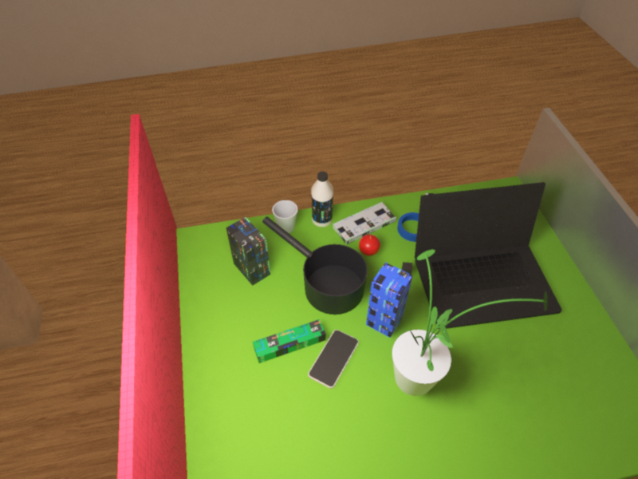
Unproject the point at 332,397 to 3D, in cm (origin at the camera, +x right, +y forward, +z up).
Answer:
(3.2, 122.2, -38.0)

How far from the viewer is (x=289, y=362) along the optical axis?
1.281 m

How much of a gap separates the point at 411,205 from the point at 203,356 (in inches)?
30.92

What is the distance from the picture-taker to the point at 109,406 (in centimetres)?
209.7

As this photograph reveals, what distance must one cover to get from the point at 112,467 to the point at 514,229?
1.695 meters

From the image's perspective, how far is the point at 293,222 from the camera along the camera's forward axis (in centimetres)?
151.1

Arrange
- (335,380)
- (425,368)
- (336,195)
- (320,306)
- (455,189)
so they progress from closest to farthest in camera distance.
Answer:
(425,368) → (335,380) → (320,306) → (455,189) → (336,195)

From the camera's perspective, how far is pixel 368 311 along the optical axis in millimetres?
1293

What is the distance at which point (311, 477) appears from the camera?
1109 mm

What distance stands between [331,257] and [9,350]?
1.687 meters

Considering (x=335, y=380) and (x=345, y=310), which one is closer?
(x=335, y=380)

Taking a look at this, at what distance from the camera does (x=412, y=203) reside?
162.6 cm

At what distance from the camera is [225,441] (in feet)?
3.800

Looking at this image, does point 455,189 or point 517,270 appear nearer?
point 517,270

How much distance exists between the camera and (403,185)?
291.0cm

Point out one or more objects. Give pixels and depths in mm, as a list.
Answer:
- box (289,341): 1277 mm
- laptop (482,254): 1482 mm
- phone (333,358): 1277 mm
- cup (285,211): 1551 mm

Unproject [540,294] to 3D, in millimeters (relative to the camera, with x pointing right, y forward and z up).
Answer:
(606, 1393, -152)

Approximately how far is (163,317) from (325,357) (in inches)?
16.23
